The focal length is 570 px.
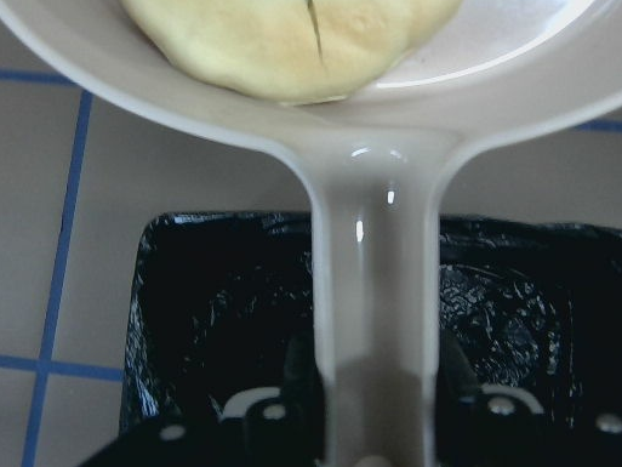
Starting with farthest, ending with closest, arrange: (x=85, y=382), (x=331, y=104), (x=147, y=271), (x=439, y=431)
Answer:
(x=85, y=382) > (x=147, y=271) > (x=331, y=104) > (x=439, y=431)

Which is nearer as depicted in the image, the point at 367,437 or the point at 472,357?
the point at 367,437

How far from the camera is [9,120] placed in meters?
0.48

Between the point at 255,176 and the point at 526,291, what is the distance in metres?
0.23

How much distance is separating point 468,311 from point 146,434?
0.31 m

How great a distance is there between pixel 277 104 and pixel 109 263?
326 millimetres

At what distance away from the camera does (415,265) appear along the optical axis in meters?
0.14

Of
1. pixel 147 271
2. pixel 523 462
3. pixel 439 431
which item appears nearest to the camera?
pixel 523 462

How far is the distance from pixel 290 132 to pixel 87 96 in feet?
1.27

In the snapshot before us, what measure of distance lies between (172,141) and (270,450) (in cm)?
40.1

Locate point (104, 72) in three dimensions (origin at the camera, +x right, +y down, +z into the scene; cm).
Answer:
(-5.2, -4.1, 14.6)

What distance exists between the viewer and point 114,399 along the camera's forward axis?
44.2 cm

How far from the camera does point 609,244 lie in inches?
14.05

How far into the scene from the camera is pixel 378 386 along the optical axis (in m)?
0.14

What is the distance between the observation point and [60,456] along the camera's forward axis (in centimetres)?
43.9

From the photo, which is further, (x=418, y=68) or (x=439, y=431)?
(x=418, y=68)

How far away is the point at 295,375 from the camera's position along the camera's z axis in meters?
0.13

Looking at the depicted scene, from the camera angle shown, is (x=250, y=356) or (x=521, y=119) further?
(x=250, y=356)

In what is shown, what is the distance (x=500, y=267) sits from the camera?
37.8 cm

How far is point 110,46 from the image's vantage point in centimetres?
16.2

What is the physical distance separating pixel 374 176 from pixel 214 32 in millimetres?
70

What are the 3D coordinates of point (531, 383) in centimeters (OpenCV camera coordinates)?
(14.5, 9.9, 36.9)

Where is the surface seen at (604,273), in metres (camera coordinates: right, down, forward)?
(0.189, 0.026, 0.359)
